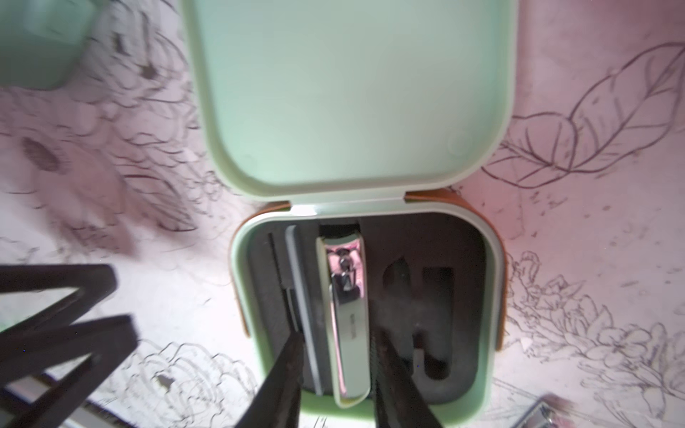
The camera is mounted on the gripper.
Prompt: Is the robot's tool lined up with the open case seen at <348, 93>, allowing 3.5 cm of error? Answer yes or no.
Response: no

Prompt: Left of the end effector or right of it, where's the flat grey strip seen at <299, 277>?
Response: left

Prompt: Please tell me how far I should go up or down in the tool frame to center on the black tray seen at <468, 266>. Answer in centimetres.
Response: up 2.7

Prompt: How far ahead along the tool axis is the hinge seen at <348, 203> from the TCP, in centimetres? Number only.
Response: 1.9

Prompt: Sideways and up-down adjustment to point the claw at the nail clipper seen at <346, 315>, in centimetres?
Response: right 0.3, then up 0.6

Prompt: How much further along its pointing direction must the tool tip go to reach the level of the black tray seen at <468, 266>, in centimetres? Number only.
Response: 1.3

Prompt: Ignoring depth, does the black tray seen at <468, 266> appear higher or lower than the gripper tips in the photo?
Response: higher

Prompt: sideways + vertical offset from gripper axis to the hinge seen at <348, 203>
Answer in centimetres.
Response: right 0.3, then up 4.9

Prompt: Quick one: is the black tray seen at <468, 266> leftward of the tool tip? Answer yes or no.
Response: no

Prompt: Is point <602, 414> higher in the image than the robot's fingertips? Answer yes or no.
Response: no

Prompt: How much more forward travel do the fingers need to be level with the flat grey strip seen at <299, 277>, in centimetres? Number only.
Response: 1.8

